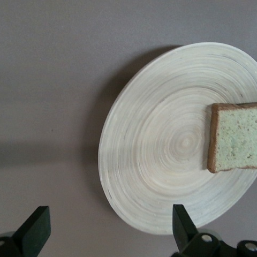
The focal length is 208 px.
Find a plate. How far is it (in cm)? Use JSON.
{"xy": [166, 145], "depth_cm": 32.3}
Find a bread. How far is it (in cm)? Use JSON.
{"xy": [249, 137], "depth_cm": 32.5}
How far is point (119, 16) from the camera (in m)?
0.251
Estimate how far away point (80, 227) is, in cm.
33.0
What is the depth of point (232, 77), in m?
0.303
